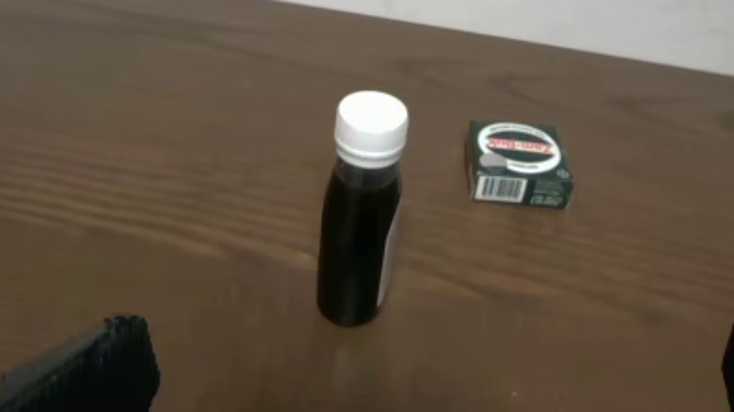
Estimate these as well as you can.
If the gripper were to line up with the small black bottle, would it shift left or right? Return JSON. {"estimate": "left"}
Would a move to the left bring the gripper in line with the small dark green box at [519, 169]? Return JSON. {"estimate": false}
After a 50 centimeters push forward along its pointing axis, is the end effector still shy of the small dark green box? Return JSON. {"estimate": false}
